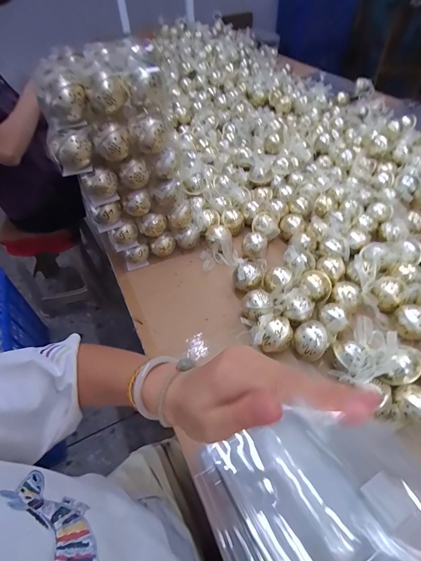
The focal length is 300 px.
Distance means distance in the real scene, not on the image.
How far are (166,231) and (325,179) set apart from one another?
0.406m

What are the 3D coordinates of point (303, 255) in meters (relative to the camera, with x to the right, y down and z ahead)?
(0.174, -0.046, 0.565)

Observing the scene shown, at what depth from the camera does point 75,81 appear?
1.328 feet

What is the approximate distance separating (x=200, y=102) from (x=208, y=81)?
0.285 ft

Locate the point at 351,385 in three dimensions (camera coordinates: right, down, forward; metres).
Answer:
(0.192, 0.143, 0.411)

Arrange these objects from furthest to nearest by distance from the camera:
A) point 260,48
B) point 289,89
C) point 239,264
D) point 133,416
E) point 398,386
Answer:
point 260,48, point 133,416, point 289,89, point 239,264, point 398,386

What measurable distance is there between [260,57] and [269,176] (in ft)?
3.074

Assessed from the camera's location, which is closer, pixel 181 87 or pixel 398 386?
pixel 398 386

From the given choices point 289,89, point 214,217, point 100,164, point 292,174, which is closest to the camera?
point 100,164

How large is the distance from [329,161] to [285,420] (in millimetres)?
664

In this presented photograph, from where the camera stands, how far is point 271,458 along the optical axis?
0.373 metres

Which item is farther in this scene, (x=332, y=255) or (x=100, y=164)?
(x=332, y=255)

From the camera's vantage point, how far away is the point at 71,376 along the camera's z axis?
0.316m

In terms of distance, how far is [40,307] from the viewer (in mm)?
1515

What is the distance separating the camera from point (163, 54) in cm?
115.0

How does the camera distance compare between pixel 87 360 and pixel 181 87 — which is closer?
pixel 87 360

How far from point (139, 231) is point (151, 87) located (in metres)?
0.238

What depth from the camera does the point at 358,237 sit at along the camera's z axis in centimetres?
59.9

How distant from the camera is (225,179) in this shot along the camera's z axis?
758mm

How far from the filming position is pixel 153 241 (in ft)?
1.999

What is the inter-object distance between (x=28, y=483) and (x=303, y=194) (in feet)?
2.240

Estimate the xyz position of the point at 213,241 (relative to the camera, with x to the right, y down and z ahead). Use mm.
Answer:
(6, -80, 621)

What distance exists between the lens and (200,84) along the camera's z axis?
1.001 meters
